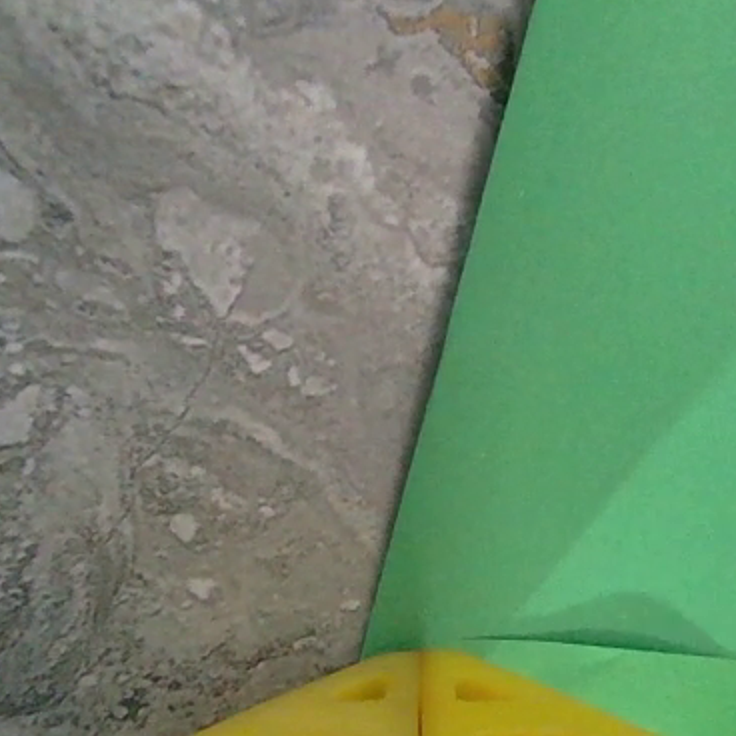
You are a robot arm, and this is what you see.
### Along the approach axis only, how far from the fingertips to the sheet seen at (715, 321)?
approximately 29 mm

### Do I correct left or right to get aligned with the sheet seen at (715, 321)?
right

